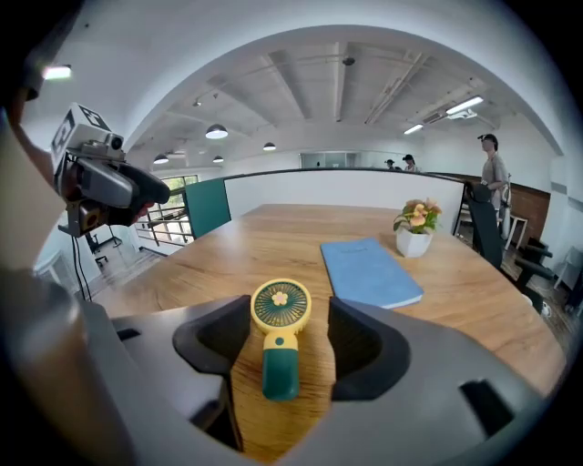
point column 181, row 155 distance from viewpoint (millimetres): 4289
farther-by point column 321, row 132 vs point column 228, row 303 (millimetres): 4777
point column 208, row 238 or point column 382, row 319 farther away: point column 208, row 238
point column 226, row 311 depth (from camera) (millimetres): 66
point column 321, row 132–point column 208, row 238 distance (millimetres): 6139
